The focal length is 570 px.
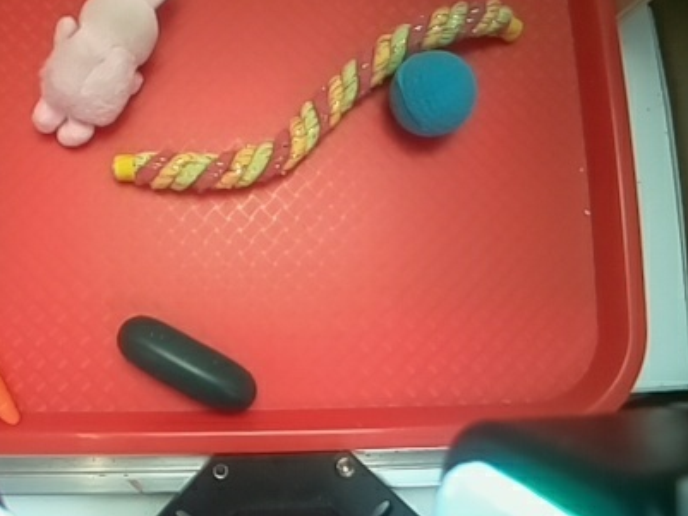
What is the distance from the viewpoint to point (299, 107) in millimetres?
304

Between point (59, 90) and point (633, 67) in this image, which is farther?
point (633, 67)

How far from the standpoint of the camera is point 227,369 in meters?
0.27

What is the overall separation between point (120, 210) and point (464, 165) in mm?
181

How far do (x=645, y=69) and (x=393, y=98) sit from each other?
162 mm

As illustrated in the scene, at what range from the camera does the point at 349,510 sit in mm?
269

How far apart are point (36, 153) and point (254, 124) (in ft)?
0.38

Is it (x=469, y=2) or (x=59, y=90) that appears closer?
(x=59, y=90)

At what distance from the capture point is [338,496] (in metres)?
0.27

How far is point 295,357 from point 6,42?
228mm

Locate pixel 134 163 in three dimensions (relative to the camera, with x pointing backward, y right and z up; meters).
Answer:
(-0.274, -0.103, 0.048)

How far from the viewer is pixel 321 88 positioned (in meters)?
0.31

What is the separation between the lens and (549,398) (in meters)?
0.31

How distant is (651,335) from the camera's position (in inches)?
12.86

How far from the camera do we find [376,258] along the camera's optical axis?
0.30 m

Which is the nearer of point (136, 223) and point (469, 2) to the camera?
point (136, 223)

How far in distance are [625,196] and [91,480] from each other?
31.0cm

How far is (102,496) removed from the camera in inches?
10.20

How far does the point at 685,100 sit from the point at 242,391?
293 millimetres

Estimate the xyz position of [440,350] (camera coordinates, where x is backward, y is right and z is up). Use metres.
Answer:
(-0.300, 0.050, -0.047)

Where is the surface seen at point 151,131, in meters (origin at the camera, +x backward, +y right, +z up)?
(-0.287, -0.098, 0.067)
